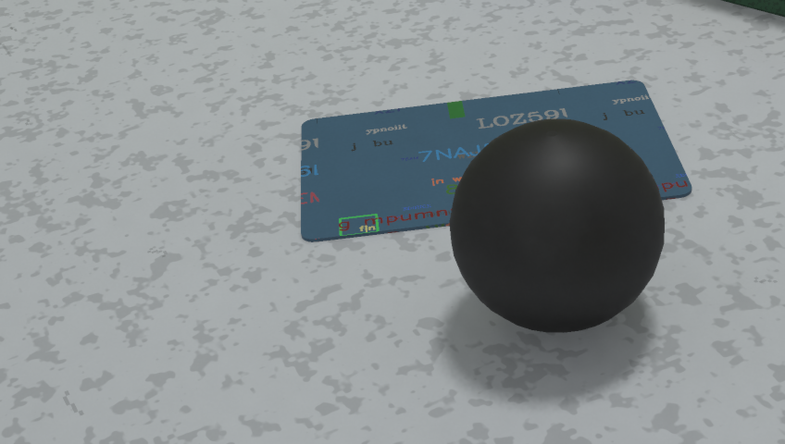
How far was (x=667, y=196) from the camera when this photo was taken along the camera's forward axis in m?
0.28

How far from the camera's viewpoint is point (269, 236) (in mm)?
288

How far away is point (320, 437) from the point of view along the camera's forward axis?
23.2 cm

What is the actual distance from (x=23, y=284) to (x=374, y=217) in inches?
3.05

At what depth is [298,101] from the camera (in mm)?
339

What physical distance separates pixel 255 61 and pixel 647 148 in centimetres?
11.7

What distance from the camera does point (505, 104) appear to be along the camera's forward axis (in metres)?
0.32

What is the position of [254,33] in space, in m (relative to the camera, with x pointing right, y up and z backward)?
(-0.040, 0.054, -0.376)

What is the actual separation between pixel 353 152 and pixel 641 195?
0.10 metres

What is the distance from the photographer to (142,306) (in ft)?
0.89

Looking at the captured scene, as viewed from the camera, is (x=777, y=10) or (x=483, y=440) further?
(x=777, y=10)

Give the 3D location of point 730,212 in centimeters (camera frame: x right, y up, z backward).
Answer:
(7.2, 0.2, -27.7)

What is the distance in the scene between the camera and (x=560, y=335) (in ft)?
0.82

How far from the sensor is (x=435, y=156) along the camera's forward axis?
1.007 feet

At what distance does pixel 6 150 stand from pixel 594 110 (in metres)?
0.15

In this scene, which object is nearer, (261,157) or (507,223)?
(507,223)

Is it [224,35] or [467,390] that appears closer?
[467,390]
